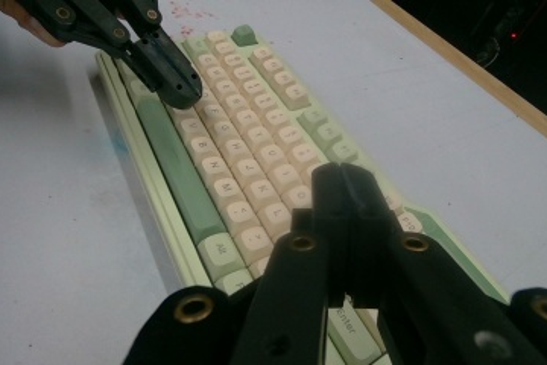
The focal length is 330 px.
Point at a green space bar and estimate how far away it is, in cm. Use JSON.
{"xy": [202, 219], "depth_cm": 17.9}
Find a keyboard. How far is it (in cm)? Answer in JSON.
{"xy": [228, 154], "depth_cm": 21.2}
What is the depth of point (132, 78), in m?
0.238
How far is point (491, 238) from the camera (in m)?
0.258
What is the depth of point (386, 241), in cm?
7.8
